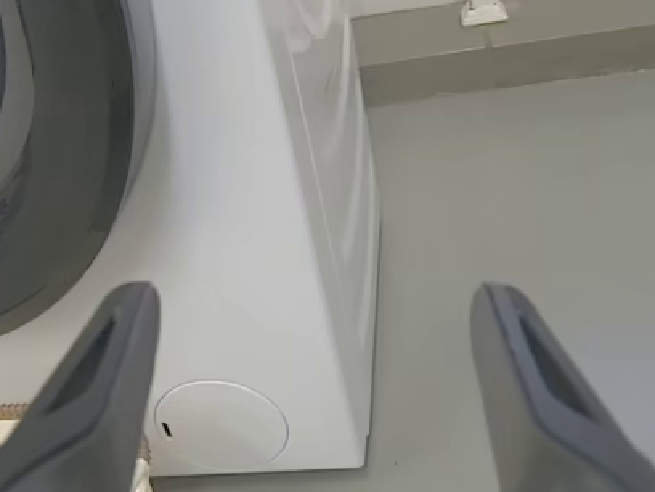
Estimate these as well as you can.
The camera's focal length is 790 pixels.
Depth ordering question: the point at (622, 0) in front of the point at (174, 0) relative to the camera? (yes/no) No
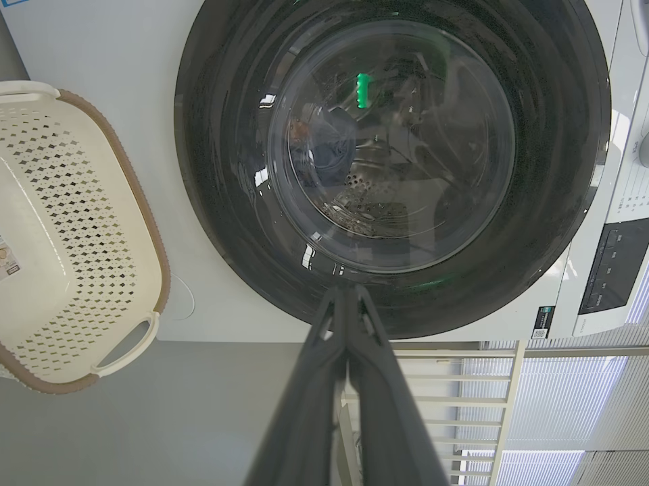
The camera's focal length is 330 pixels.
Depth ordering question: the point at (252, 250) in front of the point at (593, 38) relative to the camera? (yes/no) No
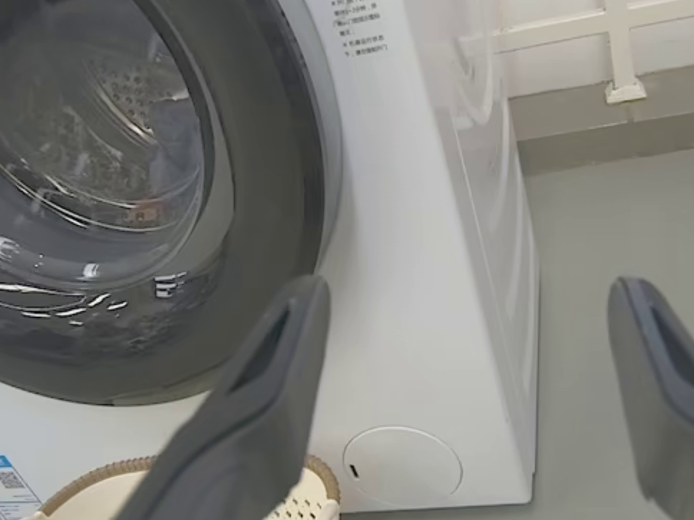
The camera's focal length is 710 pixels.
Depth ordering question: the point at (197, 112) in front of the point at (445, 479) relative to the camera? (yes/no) Yes
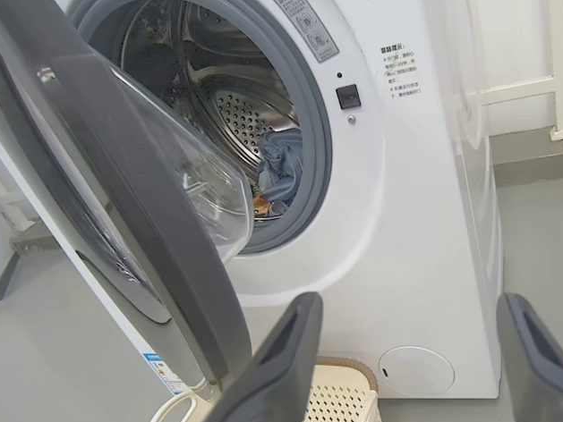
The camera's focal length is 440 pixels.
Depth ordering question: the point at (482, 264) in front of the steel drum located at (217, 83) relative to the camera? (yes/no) Yes
